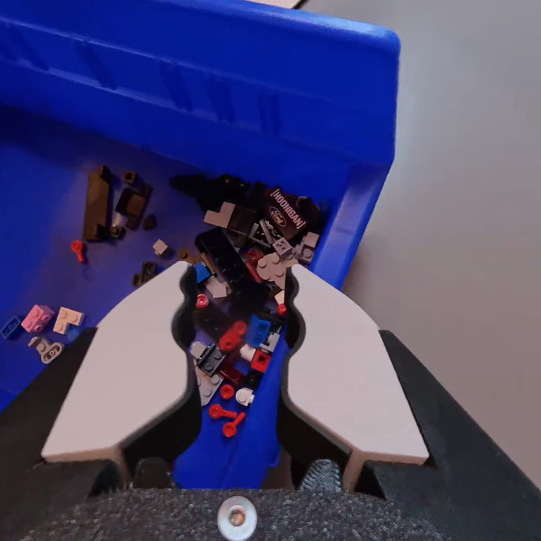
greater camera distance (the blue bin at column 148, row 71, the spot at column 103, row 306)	spot at column 103, row 306
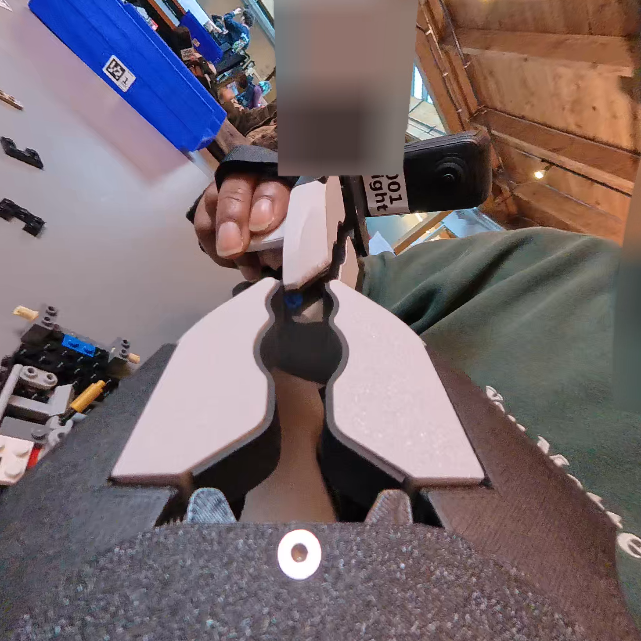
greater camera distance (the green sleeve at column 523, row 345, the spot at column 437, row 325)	spot at column 437, row 325
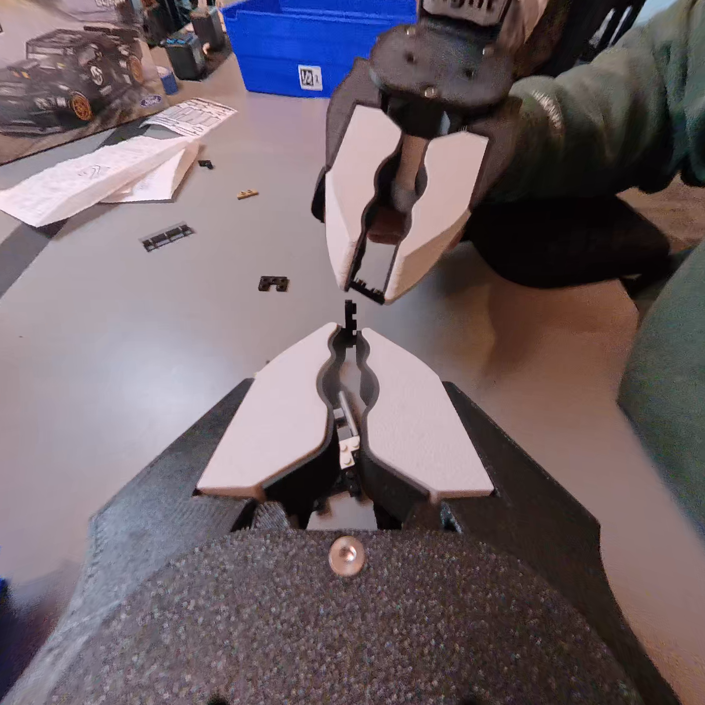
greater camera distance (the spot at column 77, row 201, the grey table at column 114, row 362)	spot at column 77, row 201
